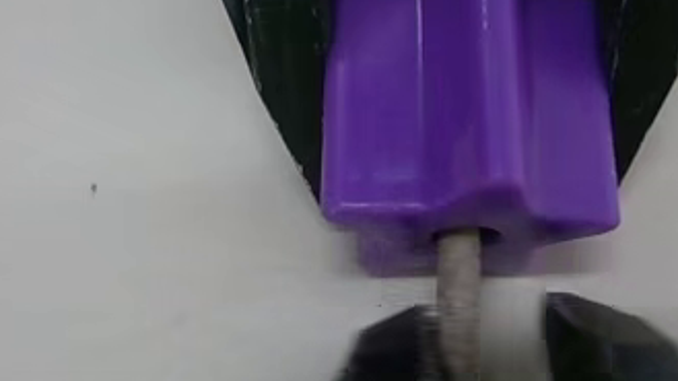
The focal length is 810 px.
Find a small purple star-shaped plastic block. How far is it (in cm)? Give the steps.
Position in the image: (466, 104)
Edges: (326, 101), (607, 96)
Apparent size = sqrt((607 - 326)^2 + (101 - 96)^2) = 281 px
Real size ≈ 3.2 cm
Depth = focal length * real size / apparent size = 810 * 3.2 / 281 = 9.2 cm
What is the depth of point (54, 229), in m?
0.10
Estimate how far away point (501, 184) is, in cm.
8.3
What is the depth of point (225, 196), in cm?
10.2
